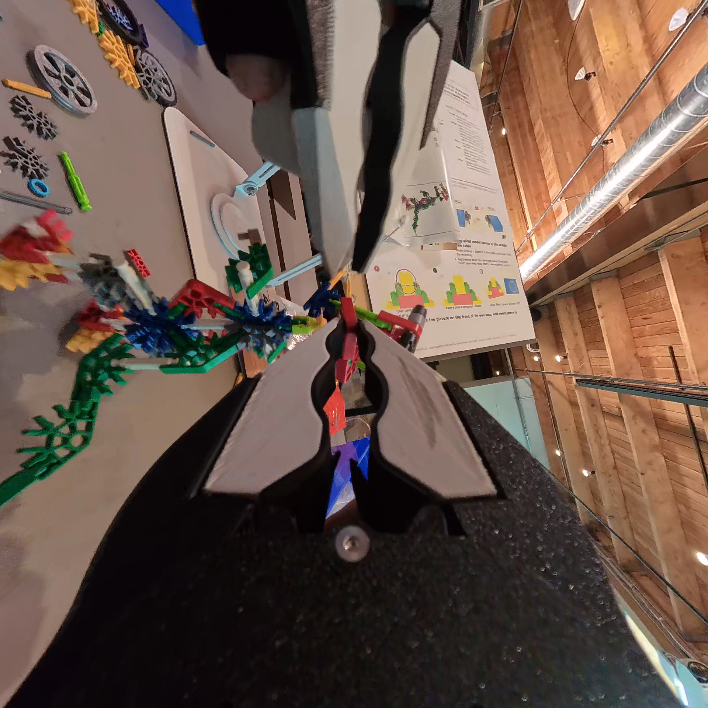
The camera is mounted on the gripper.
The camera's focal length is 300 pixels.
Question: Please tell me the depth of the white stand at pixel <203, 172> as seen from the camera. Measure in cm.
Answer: 35

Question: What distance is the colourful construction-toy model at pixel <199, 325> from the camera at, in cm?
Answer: 15

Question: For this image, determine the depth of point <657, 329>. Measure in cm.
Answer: 342

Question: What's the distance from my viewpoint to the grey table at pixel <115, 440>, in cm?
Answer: 21

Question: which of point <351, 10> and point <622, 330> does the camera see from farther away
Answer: point <622, 330>

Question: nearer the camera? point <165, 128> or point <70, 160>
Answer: point <70, 160>

